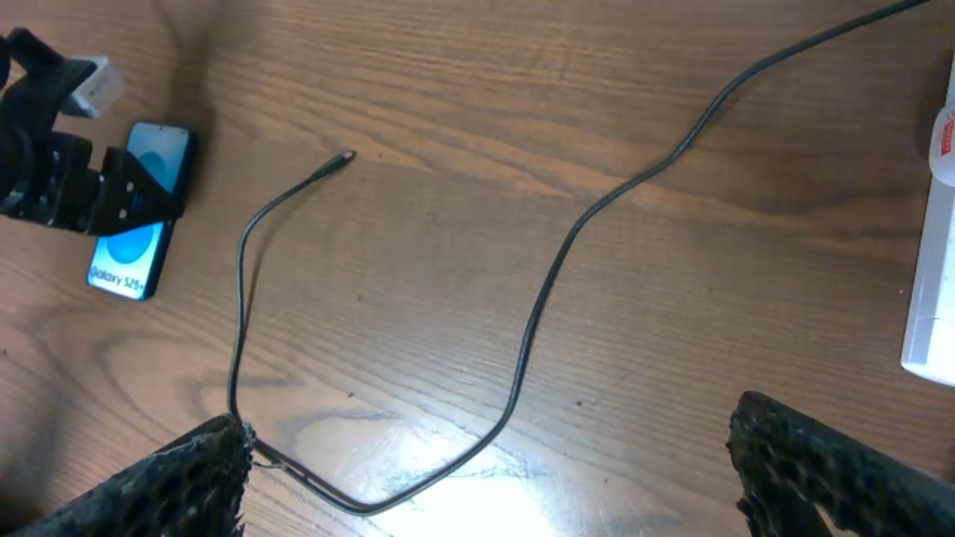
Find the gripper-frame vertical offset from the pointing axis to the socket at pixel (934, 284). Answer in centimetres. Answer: Down by 4.4 centimetres.
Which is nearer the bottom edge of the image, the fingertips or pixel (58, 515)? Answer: Pixel (58, 515).
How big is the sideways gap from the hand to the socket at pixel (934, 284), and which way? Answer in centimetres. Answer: Right by 24.5 centimetres.
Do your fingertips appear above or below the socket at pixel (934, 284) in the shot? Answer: Below.
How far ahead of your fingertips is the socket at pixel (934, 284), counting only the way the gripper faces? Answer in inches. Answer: ~6.3 inches.
